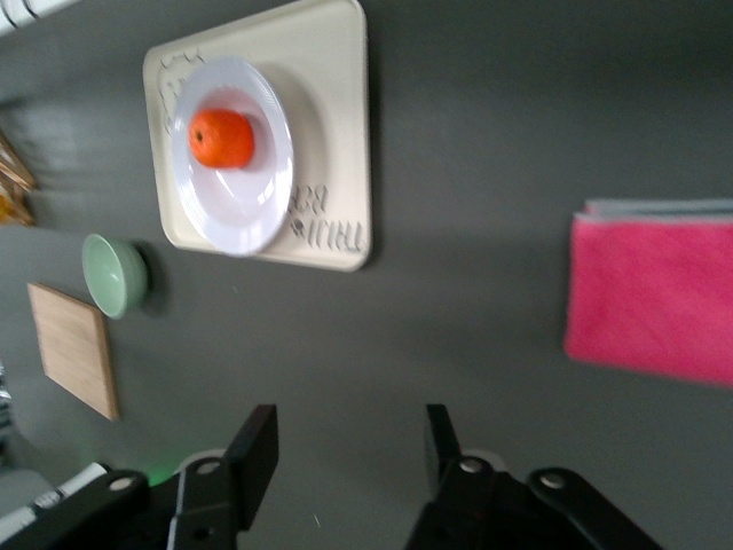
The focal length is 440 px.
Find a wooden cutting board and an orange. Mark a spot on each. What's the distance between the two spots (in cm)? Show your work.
Wooden cutting board: pixel (70, 327), depth ≈ 96.2 cm
Orange: pixel (220, 132), depth ≈ 48.2 cm
Gap across the image ≈ 56.2 cm
Depth gap = 96.2 - 48.2 = 48.0 cm
Total distance = √(gap across the image² + depth gap²) = √(56.2² + 48.0²) = 73.9 cm
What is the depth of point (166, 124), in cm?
62.6
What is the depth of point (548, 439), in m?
0.39
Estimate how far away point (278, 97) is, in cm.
49.1
